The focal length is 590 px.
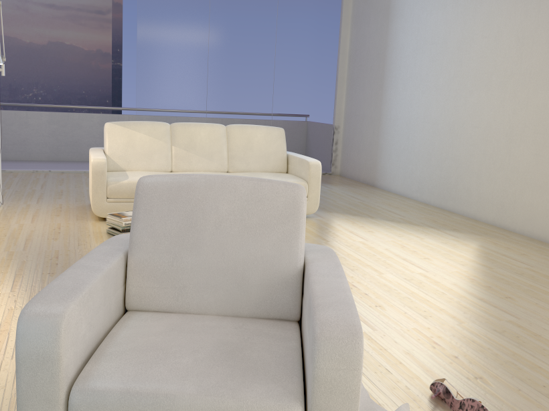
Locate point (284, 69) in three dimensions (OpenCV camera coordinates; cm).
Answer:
(15, -201, 875)

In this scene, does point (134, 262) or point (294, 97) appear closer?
point (134, 262)

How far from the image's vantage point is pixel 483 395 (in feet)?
8.01

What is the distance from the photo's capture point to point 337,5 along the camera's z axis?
29.0 feet

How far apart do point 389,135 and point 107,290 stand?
6389 mm

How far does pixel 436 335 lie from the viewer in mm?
3039

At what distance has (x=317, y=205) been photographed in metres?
5.83

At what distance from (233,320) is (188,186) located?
1.66ft

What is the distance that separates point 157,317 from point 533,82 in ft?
15.2

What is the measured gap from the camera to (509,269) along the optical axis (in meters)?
4.37

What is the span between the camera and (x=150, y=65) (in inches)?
320

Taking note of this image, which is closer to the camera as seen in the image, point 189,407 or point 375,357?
point 189,407

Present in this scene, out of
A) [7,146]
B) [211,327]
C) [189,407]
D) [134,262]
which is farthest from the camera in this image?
[7,146]

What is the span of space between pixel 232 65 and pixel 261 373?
7280 mm

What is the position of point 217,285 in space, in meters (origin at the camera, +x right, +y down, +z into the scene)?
(-0.20, 0.28, 2.07)

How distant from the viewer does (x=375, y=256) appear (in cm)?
453

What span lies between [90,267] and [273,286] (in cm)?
62

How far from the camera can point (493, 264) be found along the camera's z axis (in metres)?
4.47

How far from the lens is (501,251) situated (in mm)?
4907

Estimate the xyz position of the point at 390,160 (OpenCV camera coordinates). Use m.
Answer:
(1.52, -0.60, 7.83)

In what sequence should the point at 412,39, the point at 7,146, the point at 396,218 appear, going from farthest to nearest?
the point at 7,146 > the point at 412,39 > the point at 396,218

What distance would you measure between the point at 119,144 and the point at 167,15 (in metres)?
3.12
